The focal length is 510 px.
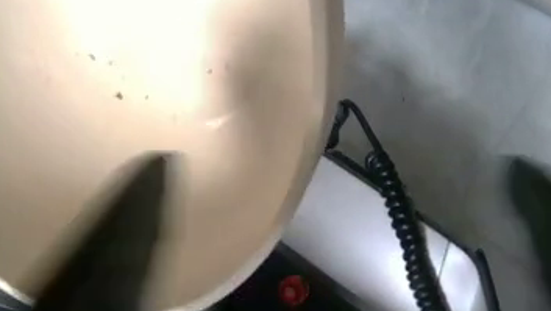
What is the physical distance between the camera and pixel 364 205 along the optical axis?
0.445m

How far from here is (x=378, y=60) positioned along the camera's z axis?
68.4 centimetres

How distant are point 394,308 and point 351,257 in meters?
0.057

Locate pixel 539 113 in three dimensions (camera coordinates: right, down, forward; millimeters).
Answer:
(327, -52, 616)

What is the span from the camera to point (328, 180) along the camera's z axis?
1.500ft

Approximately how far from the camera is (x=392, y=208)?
43.0 centimetres

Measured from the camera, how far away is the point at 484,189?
2.080 ft

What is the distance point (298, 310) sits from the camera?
18.35 inches

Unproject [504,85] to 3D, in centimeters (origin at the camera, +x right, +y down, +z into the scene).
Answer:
(28.9, -8.8, 63.1)

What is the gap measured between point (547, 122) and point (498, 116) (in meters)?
0.057

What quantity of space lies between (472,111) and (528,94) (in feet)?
0.227

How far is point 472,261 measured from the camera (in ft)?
1.383

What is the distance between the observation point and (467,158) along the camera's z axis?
0.643 meters

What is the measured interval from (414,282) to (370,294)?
0.043 metres

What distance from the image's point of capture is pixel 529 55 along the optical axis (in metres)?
0.622

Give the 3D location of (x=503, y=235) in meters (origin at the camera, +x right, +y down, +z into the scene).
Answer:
(0.288, 0.100, 0.624)
